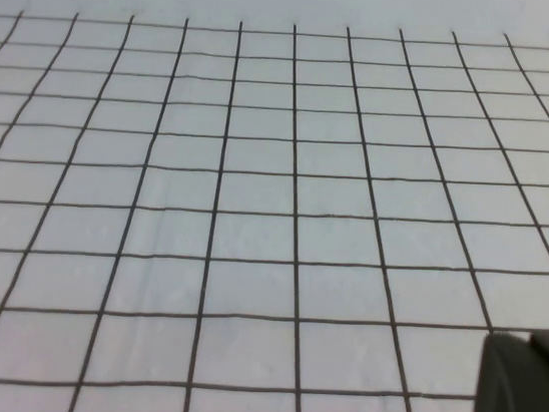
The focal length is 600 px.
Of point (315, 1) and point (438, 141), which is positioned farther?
point (315, 1)

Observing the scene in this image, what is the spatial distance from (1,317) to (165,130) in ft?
0.515

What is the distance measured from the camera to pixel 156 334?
11.08 inches

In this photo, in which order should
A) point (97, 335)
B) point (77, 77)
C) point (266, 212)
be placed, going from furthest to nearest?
point (77, 77)
point (266, 212)
point (97, 335)

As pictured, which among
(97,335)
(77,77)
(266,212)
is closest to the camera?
(97,335)

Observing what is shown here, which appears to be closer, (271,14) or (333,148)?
(333,148)

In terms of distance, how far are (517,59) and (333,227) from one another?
0.250 meters

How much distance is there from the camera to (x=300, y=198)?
0.353 metres

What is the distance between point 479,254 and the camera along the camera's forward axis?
330 millimetres

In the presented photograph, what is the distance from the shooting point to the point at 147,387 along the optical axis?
0.861 feet

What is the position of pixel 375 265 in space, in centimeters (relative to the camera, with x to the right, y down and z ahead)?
(5.3, 3.1, 31.9)

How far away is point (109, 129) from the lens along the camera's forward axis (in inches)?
15.25

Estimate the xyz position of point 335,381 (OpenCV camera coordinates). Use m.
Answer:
(0.027, 0.078, 0.270)

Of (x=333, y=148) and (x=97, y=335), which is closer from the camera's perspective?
(x=97, y=335)

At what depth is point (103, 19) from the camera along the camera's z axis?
0.484 m

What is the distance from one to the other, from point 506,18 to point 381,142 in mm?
197

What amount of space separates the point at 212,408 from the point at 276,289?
0.229ft

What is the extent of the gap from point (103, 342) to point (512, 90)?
0.339 metres

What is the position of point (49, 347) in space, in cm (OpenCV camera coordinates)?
(-10.1, 6.3, 27.4)

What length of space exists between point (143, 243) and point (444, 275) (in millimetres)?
159

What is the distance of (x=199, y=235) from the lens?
1.073 ft

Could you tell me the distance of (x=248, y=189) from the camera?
0.355 metres

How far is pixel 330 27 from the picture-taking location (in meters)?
0.500
